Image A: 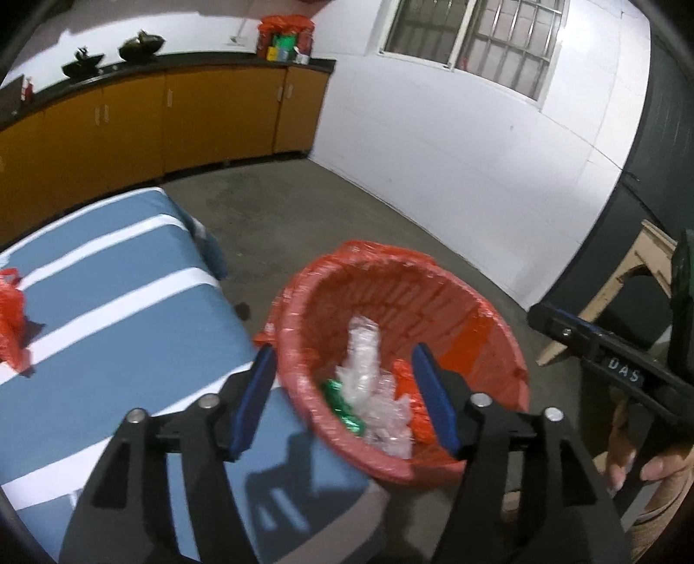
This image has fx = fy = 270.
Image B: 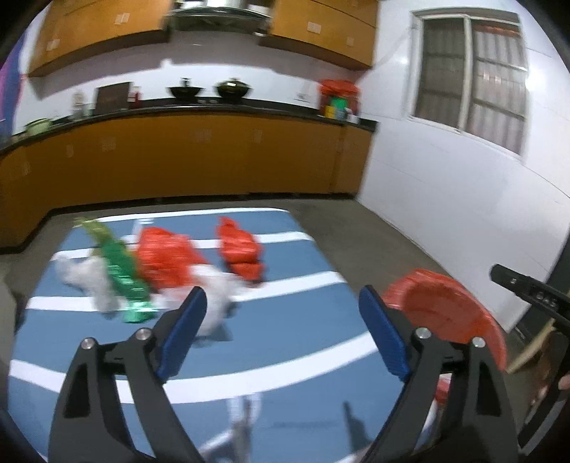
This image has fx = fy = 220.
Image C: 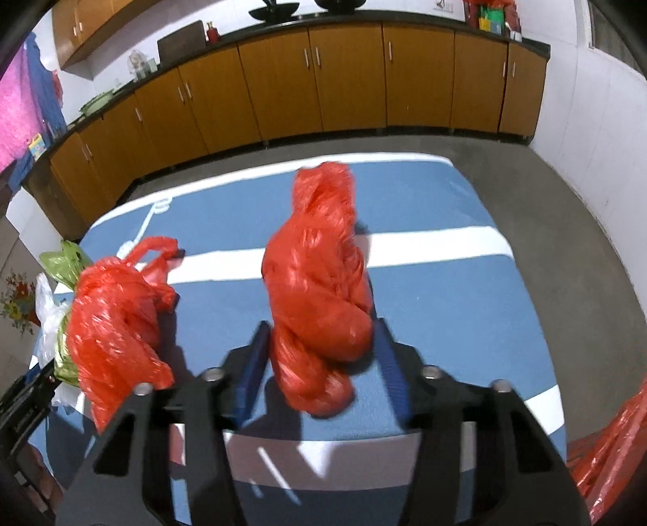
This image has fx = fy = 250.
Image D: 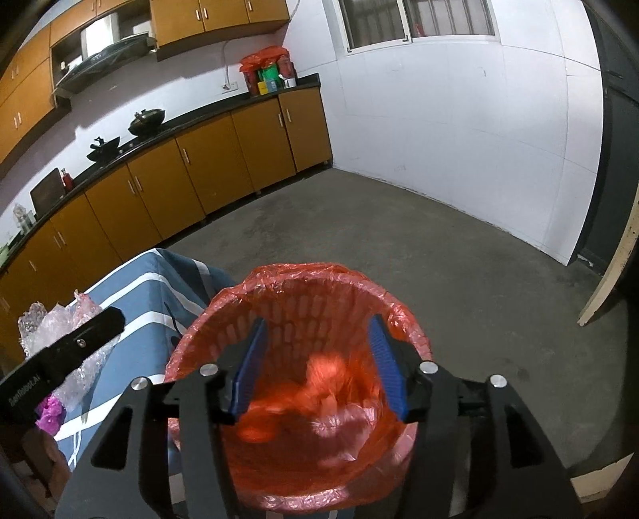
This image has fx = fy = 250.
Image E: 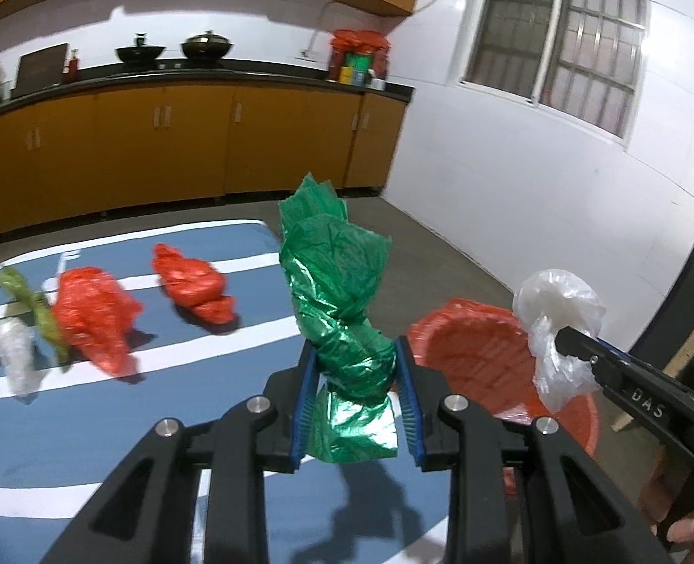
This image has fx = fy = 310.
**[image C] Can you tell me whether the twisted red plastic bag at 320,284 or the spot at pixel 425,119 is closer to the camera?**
Between the twisted red plastic bag at 320,284 and the spot at pixel 425,119, the one closer to the camera is the twisted red plastic bag at 320,284.

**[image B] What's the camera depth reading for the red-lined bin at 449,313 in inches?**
The red-lined bin at 449,313 lies at roughly 14.1 inches from the camera.

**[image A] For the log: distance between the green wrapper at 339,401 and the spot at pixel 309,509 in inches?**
The direct distance between the green wrapper at 339,401 and the spot at pixel 309,509 works out to 7.7 inches.

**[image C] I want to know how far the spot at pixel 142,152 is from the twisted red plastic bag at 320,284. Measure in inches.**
The distance from the spot at pixel 142,152 to the twisted red plastic bag at 320,284 is 76.1 inches.

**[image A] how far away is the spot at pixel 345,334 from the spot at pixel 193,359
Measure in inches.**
The vector from the spot at pixel 193,359 to the spot at pixel 345,334 has a length of 9.3 inches.

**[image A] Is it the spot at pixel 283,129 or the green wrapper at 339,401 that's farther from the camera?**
Comparing the spot at pixel 283,129 with the green wrapper at 339,401, the object at greater depth is the spot at pixel 283,129.

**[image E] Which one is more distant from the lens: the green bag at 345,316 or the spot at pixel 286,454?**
Given the green bag at 345,316 and the spot at pixel 286,454, the farther one from the lens is the green bag at 345,316.

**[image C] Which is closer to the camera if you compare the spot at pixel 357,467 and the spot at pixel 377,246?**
Depth-wise, of the spot at pixel 357,467 and the spot at pixel 377,246, the nearer is the spot at pixel 357,467.

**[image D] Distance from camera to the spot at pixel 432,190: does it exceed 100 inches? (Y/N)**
N

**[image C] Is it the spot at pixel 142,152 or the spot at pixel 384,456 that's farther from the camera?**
Of the spot at pixel 142,152 and the spot at pixel 384,456, the one sitting further away is the spot at pixel 142,152.

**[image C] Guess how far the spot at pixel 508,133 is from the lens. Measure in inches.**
In camera coordinates, the spot at pixel 508,133 has a depth of 48.0 inches.

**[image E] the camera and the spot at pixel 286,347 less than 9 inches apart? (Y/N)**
N

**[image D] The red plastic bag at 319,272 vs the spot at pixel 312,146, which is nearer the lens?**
Between the red plastic bag at 319,272 and the spot at pixel 312,146, the lens is nearest to the red plastic bag at 319,272.

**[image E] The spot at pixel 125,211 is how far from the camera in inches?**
Measured from the camera, the spot at pixel 125,211 is 54.6 inches away.

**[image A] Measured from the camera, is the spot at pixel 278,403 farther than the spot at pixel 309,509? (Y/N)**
Y

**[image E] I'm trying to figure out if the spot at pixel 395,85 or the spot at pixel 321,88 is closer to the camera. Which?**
Of the spot at pixel 395,85 and the spot at pixel 321,88, the camera is closer to the spot at pixel 321,88.

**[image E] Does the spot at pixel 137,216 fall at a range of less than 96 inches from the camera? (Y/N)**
Y

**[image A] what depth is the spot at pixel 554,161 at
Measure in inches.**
The distance between the lens and the spot at pixel 554,161 is 33.8 inches.

